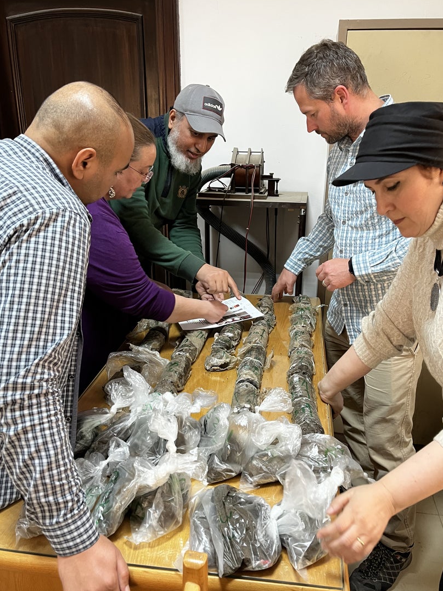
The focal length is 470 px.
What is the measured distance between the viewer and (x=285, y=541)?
3.00ft

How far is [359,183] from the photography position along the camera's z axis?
1743 millimetres

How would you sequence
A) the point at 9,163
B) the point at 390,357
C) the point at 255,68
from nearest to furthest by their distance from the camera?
the point at 9,163 < the point at 390,357 < the point at 255,68

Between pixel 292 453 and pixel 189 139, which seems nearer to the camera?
pixel 292 453

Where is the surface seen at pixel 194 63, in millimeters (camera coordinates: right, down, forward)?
(-158, -1369, 2783)

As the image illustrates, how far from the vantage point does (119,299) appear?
1598 mm

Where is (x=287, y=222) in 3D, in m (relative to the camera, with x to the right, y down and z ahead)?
(0.42, -0.47, 3.02)

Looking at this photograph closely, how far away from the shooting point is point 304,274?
3.05 meters

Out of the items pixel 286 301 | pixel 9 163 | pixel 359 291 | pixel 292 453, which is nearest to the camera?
pixel 9 163

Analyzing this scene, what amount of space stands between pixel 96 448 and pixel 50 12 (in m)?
2.94

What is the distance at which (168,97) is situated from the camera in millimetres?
2863

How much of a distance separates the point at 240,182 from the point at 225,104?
1.77 ft

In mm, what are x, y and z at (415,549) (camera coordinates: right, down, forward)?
(860, 1126, 2097)

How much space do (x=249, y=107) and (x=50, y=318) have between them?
236 cm

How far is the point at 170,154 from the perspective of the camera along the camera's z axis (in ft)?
7.10

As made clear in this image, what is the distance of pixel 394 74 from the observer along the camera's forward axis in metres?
2.22

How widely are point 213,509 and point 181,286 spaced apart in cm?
218

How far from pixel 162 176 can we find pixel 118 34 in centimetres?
140

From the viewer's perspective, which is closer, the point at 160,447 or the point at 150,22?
the point at 160,447

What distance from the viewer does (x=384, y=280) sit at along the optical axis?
1.72 m

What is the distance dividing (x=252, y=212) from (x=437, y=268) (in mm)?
2089

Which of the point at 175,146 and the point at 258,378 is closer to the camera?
the point at 258,378

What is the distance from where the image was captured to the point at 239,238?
2962 mm
